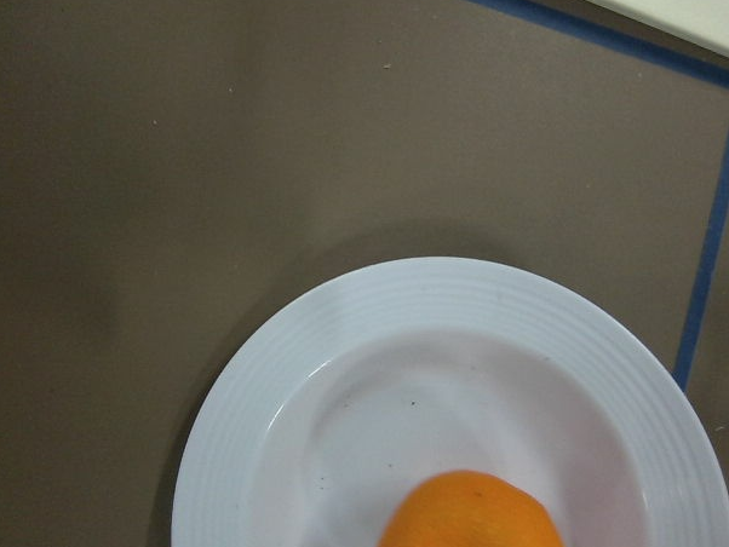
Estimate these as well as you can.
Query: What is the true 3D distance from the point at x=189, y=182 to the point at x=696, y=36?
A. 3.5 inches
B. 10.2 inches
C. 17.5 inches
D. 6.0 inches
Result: B
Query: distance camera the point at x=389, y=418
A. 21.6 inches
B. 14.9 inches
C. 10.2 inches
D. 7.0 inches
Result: C
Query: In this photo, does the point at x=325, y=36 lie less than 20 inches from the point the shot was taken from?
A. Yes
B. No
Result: A
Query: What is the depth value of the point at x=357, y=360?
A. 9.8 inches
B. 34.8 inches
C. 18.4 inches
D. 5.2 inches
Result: A
